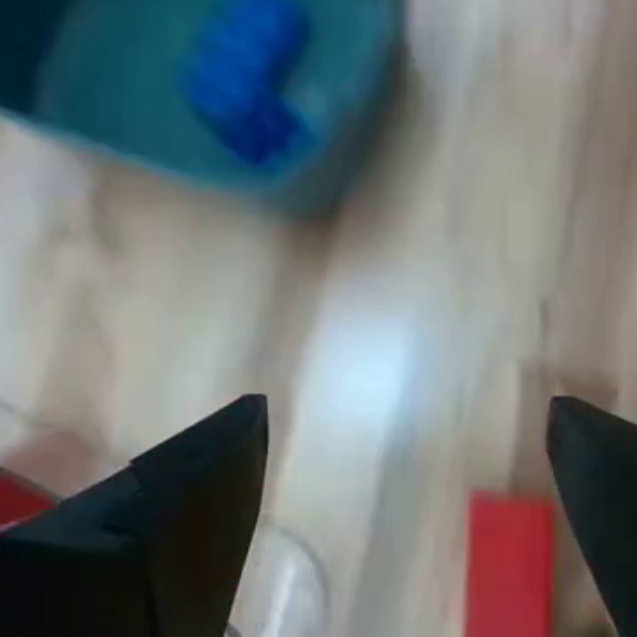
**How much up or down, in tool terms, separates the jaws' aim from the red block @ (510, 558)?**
Down by 9 centimeters

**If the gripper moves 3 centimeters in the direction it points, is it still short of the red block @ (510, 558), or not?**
Yep

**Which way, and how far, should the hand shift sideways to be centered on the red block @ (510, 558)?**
Right by 4 centimeters

